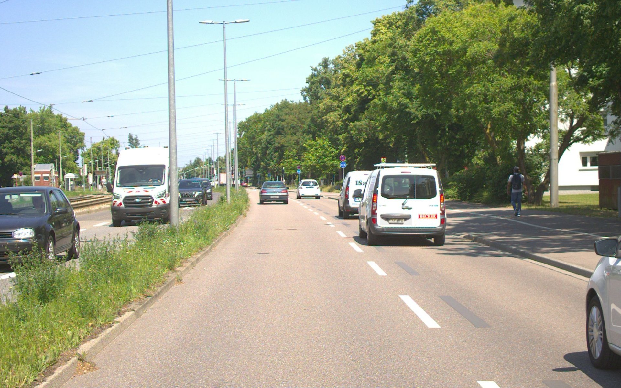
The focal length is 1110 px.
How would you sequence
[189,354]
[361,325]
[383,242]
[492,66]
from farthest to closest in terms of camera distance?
[492,66], [383,242], [361,325], [189,354]

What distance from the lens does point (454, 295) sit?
14.5m

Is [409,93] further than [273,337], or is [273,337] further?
[409,93]

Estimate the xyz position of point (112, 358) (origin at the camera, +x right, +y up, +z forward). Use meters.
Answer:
(-1.70, -1.45, 9.59)

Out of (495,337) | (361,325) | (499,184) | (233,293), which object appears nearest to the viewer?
(495,337)

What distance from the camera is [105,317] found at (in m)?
10.7

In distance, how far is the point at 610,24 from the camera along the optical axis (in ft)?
79.2

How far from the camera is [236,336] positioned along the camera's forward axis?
10814mm

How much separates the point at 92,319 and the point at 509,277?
840 centimetres

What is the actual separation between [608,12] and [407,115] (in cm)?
4287

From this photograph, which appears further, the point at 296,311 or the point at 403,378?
the point at 296,311

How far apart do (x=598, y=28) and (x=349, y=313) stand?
14.0 m

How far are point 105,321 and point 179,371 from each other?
1966 millimetres

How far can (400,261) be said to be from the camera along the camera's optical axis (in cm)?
2041

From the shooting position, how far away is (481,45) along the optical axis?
154ft

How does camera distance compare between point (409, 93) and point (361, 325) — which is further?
point (409, 93)

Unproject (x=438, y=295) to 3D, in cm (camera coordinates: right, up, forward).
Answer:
(169, -136, 1439)

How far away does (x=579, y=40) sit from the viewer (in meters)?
24.8

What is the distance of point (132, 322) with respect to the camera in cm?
1117

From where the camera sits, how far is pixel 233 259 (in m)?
21.0

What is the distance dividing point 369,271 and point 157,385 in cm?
1023

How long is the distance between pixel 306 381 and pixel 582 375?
83.7 inches

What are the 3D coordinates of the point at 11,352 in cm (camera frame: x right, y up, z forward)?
(-230, -125, 857)
